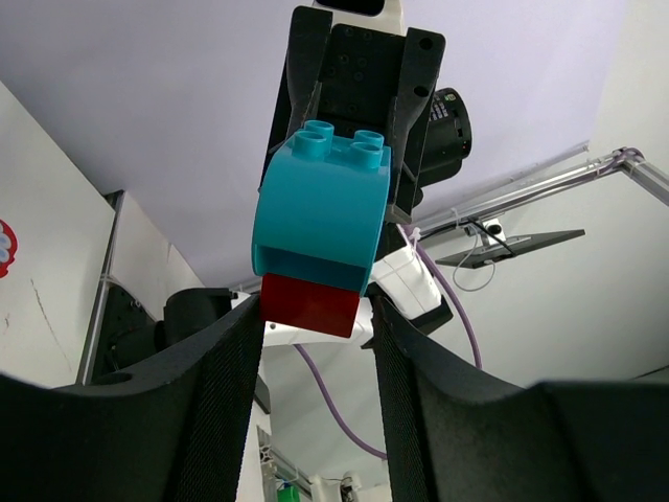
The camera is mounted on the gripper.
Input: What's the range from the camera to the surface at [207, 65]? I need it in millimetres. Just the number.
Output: 552
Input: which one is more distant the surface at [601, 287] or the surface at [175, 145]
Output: surface at [601, 287]
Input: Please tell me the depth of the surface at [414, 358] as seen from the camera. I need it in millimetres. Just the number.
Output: 89
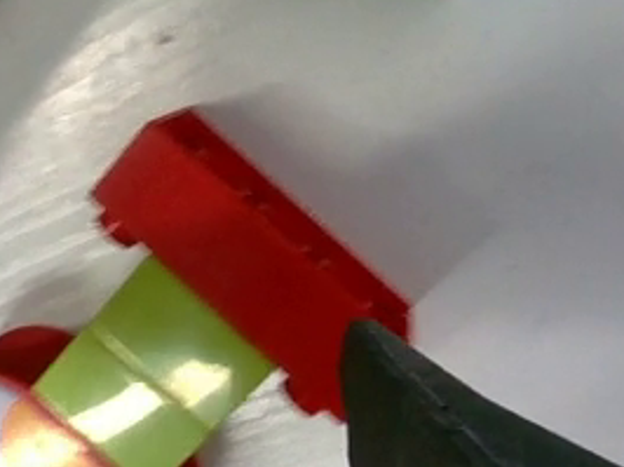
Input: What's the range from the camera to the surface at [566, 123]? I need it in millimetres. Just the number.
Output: 188
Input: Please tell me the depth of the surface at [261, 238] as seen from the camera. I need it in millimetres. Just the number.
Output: 166
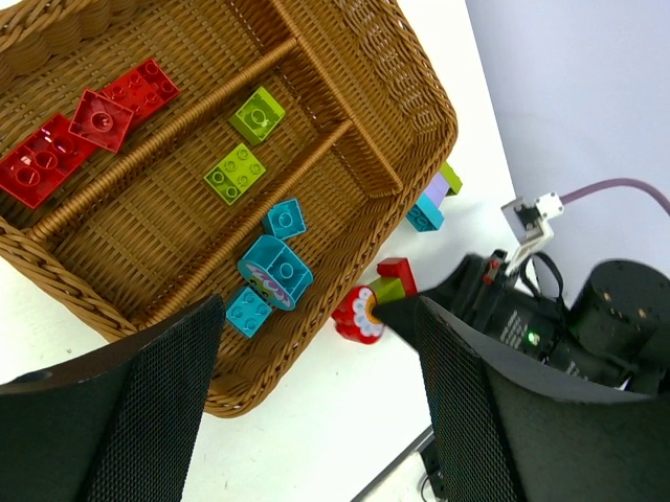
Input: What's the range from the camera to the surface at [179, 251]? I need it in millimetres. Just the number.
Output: 336
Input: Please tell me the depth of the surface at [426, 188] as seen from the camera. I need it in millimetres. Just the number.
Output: 473
